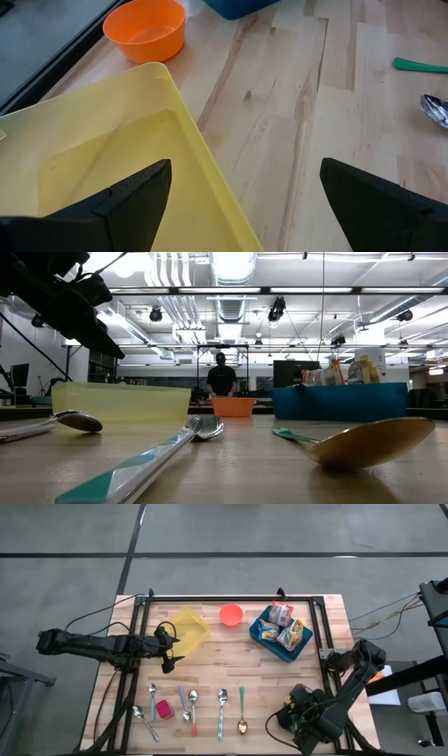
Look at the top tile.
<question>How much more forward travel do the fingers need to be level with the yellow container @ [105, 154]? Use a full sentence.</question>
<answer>Along the gripper's pointing direction, the yellow container @ [105, 154] lies ahead of the fingertips by 0.14 m.</answer>
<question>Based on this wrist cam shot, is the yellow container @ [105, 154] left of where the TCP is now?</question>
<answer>Yes</answer>
